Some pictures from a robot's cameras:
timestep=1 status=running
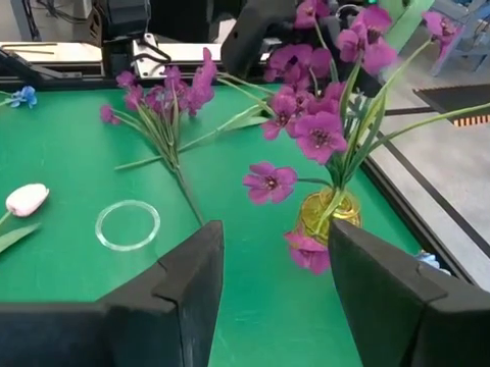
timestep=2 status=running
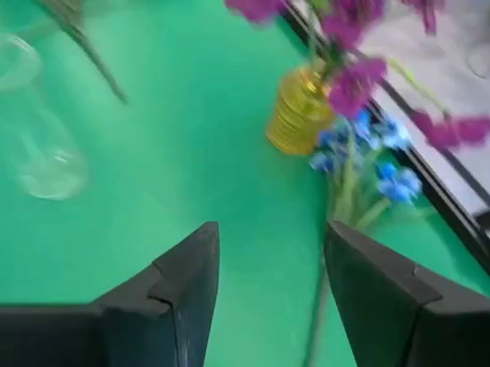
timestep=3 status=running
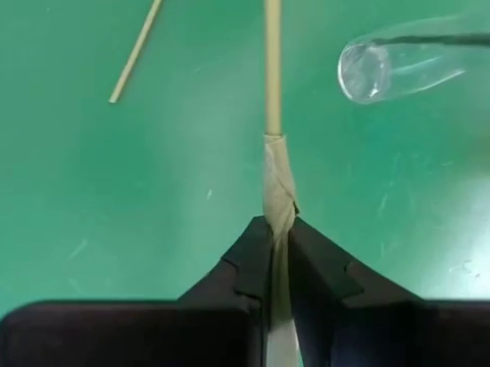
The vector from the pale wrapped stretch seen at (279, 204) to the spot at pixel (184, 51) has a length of 0.189m.
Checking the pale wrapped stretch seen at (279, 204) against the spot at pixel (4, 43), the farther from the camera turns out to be the spot at pixel (4, 43).
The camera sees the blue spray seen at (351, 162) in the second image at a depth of 0.370m.
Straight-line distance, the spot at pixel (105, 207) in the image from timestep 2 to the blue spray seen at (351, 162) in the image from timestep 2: 0.263m.
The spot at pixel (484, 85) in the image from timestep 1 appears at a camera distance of 2.944m.
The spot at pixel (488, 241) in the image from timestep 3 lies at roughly 0.384m from the camera.
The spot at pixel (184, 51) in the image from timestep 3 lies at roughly 0.245m from the camera.
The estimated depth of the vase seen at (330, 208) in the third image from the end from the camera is 0.347m.
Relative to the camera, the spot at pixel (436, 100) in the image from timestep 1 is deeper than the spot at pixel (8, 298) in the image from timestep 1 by 2.278m.
